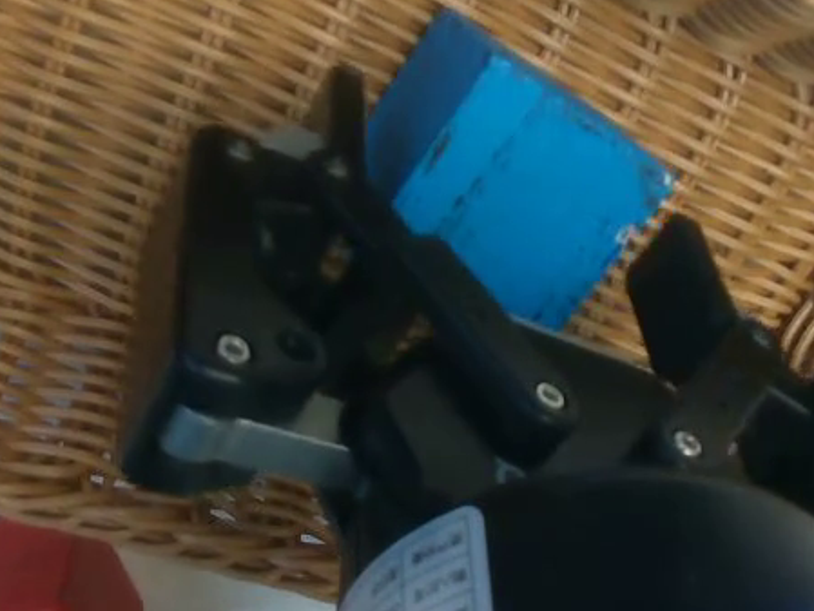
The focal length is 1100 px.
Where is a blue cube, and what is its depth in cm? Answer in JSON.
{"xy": [533, 202], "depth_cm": 22.3}
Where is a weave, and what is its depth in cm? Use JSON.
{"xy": [40, 129], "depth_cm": 26.4}
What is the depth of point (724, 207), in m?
0.29
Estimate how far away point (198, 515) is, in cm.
26.9
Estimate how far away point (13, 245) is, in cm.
27.6
